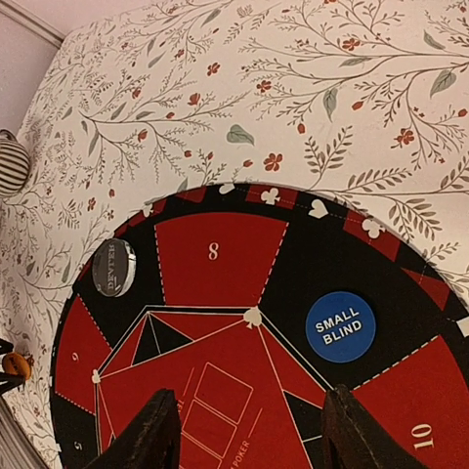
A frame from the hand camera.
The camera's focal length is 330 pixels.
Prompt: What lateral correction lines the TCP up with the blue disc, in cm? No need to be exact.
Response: right: 6

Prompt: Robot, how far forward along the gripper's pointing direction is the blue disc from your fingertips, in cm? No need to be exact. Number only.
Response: 10

